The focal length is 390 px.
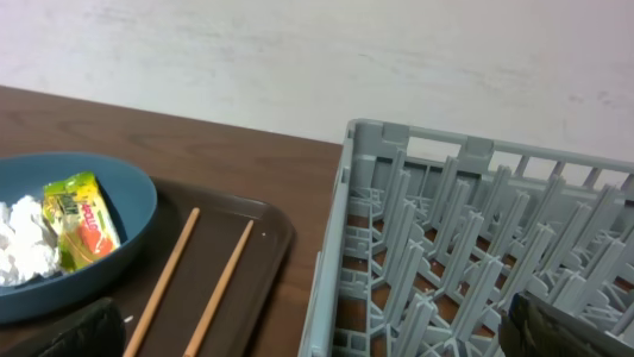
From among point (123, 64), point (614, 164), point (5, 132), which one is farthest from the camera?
point (123, 64)

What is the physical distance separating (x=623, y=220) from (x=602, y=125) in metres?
0.187

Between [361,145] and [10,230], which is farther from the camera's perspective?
[361,145]

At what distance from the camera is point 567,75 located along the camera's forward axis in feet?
1.761

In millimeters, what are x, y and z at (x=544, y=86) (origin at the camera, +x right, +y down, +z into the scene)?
(317, -128, 546)

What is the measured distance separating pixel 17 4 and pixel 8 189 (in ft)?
1.344

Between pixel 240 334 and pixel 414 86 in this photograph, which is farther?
pixel 414 86

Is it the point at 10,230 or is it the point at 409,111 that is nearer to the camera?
the point at 10,230

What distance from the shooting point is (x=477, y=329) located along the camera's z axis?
31.0 cm

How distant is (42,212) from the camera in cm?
33.6

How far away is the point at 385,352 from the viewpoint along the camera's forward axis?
10.77 inches

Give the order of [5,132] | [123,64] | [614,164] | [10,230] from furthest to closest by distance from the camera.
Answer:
[123,64] → [5,132] → [614,164] → [10,230]

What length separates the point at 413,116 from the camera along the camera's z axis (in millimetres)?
589

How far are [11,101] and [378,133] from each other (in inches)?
23.22

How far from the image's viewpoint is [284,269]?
0.353 metres

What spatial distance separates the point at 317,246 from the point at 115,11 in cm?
48.2

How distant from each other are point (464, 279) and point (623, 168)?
0.779 feet

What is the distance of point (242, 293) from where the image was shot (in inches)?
12.51

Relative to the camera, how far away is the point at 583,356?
7.0 centimetres

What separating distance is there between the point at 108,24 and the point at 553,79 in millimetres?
658

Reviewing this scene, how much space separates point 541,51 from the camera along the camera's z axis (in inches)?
20.81

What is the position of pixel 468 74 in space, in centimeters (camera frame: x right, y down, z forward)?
(21.3, -14.7, 55.3)

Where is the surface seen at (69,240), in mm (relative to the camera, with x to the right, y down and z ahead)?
(-209, 53, 316)
